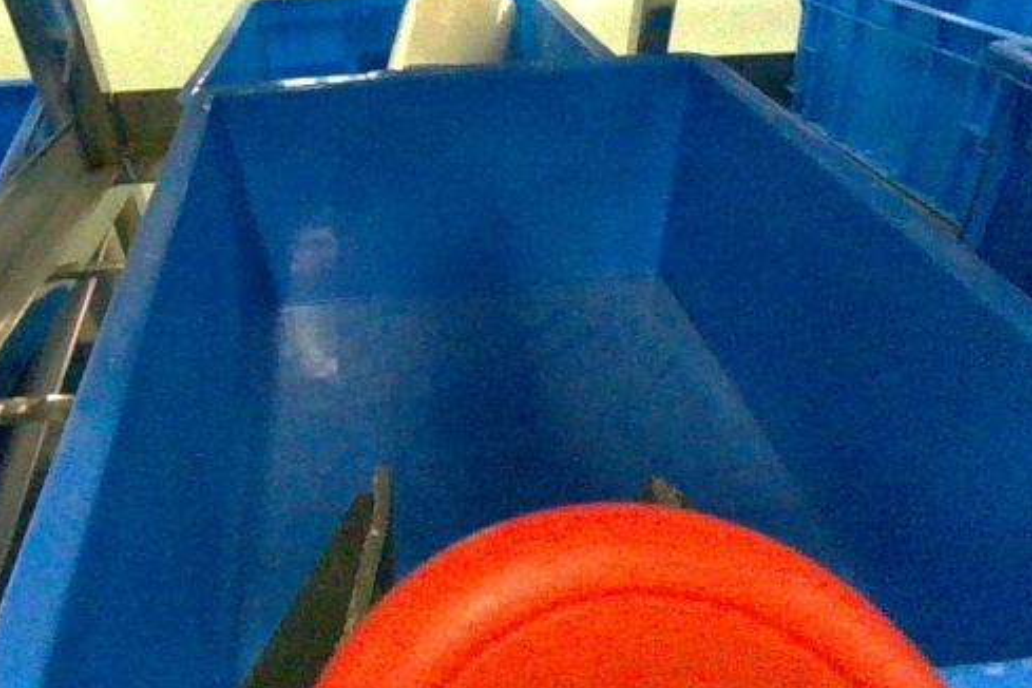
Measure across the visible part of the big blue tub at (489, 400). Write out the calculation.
Real size ≈ 35.1 cm
Edges: (50, 480), (1030, 303)
Size in the image = √((1030 - 50)² + (480 - 303)²) = 996 px
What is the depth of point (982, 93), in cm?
69.6
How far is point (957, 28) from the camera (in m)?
0.717
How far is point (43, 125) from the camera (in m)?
1.008
